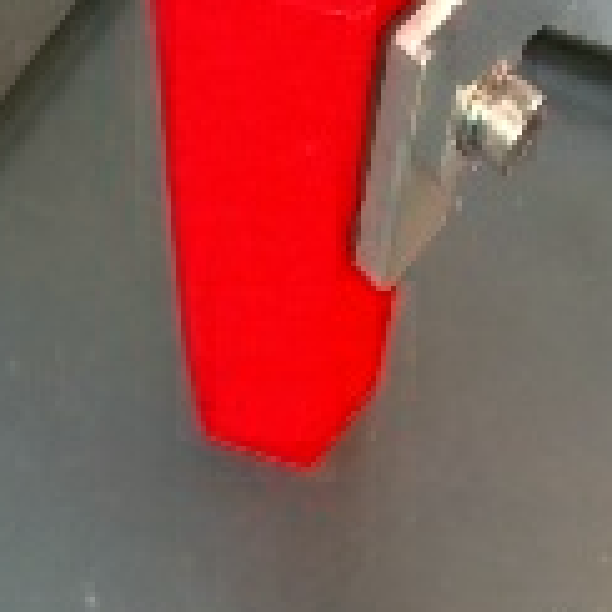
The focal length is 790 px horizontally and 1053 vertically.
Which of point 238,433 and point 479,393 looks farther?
point 479,393

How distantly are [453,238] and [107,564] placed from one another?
0.112 m

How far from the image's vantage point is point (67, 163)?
8.98 inches

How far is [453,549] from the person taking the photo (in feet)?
0.582

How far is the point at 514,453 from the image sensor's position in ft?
0.620

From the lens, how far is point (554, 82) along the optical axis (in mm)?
251

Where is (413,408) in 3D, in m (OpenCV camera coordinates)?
(0.026, 0.019, 0.194)

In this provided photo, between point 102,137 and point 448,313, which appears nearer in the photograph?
point 448,313

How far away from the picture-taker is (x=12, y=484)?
0.180 meters

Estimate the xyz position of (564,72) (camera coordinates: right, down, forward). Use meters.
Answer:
(0.080, -0.055, 0.251)

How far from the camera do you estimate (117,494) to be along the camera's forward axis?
0.590ft

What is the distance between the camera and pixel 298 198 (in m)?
0.136

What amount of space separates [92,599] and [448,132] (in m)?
0.106

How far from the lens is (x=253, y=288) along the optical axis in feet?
0.494

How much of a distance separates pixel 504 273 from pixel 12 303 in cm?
13.1

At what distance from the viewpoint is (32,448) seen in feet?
0.604

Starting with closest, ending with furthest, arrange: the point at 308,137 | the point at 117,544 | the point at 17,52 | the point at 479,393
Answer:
1. the point at 308,137
2. the point at 117,544
3. the point at 479,393
4. the point at 17,52

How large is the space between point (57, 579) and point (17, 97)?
0.123 metres

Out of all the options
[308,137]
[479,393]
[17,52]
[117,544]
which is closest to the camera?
[308,137]

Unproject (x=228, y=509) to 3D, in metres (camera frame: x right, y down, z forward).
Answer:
(-0.018, 0.035, 0.179)

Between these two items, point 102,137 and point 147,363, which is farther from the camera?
point 102,137

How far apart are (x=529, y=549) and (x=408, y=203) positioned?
79 millimetres

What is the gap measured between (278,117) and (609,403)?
0.367 ft
